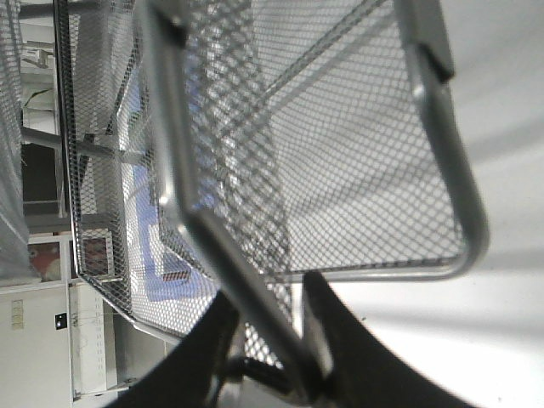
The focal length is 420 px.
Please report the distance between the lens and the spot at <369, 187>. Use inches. About 8.0 inches from the camera.
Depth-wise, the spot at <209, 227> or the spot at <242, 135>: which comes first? It looks like the spot at <209, 227> is nearer.
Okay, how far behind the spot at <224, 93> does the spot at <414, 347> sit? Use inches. I'd say 1.5 inches.
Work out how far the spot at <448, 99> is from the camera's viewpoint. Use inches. Maybe 3.6 inches.
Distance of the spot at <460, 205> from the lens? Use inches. Somewhere near 3.8 inches.
